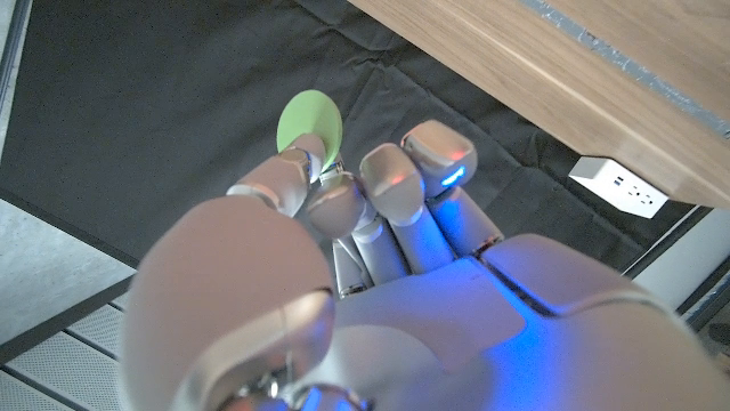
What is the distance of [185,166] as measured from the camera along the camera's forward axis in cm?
65.0

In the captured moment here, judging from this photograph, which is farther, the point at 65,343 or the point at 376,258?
the point at 65,343

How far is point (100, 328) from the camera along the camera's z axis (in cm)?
119.6

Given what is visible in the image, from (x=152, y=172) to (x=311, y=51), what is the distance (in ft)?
1.645

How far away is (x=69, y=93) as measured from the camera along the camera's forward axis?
2.026 ft

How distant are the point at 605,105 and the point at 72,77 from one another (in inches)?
42.41

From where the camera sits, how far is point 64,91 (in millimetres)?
617

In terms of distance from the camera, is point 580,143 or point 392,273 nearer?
point 392,273

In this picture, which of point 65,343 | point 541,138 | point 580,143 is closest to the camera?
point 580,143

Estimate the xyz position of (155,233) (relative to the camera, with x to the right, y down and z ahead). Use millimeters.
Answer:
(-568, 55, 708)

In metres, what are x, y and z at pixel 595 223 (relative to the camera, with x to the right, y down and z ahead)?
(0.587, 0.026, 0.630)

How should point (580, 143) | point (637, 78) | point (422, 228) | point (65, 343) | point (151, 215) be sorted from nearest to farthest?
point (422, 228) → point (637, 78) → point (580, 143) → point (151, 215) → point (65, 343)

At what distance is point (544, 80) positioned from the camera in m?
0.388

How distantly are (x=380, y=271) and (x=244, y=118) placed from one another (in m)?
0.624

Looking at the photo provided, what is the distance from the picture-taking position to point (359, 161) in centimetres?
61.8

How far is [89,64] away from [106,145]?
17.1 cm

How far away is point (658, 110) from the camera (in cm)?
31.1

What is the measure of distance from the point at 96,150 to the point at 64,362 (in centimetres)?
104.0

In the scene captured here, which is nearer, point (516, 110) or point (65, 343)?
point (516, 110)

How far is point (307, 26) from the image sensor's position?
54.8 cm

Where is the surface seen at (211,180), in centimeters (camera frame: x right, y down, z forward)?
(-38.2, -7.4, 65.6)

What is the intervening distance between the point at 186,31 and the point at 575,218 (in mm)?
1002

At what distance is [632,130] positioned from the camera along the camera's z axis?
376 millimetres
